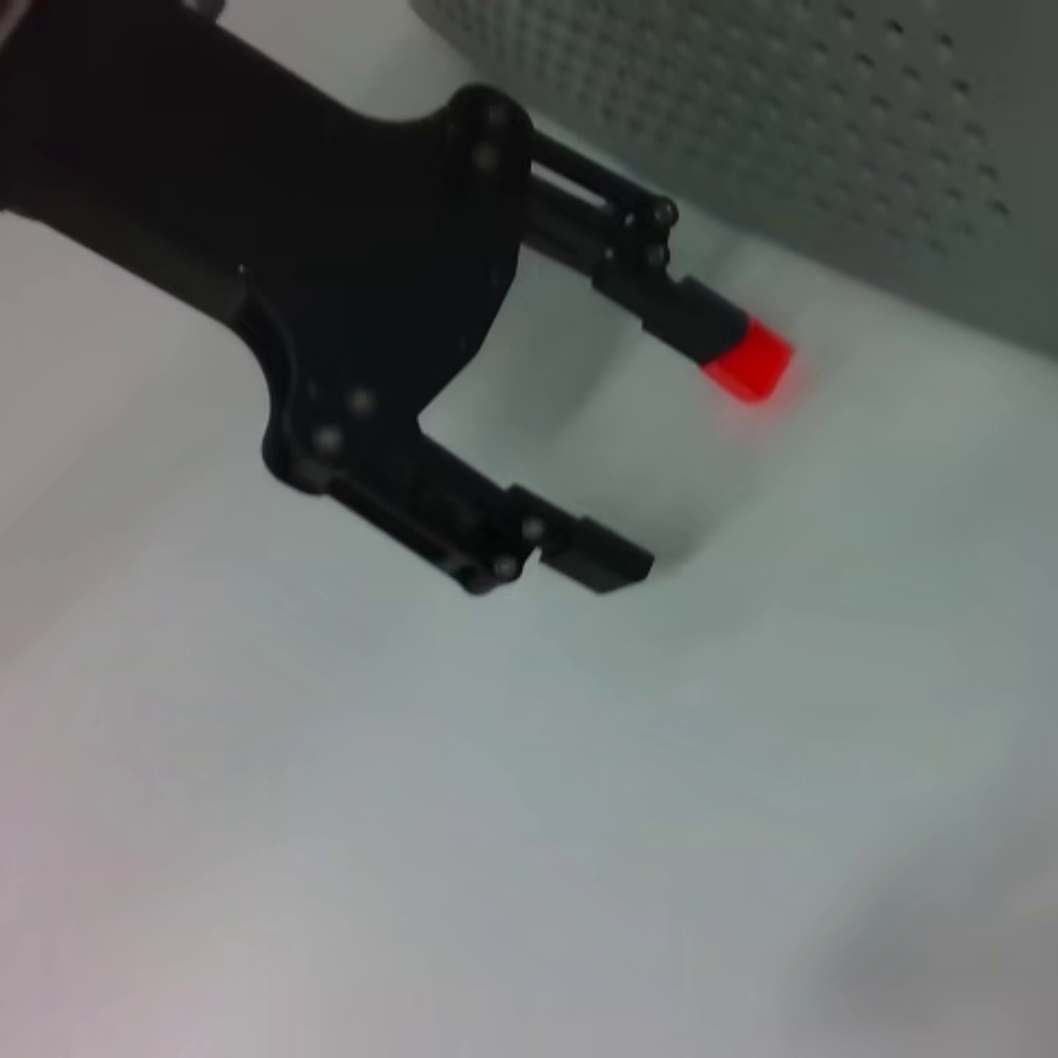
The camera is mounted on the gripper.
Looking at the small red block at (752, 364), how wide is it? About 1.8cm
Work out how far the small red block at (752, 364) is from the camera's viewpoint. About 31.4cm
